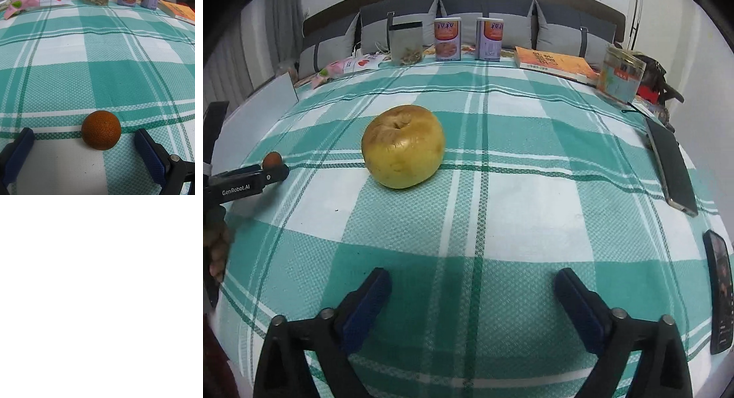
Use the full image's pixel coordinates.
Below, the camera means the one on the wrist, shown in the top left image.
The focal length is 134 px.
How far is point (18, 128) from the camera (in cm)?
11.7
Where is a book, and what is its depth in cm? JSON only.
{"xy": [182, 12], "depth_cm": 35.0}
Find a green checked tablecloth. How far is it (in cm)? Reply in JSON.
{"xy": [63, 71], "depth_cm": 16.2}
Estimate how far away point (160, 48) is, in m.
0.201
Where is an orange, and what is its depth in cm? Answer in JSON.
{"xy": [101, 130], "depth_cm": 9.3}
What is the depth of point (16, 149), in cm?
7.8
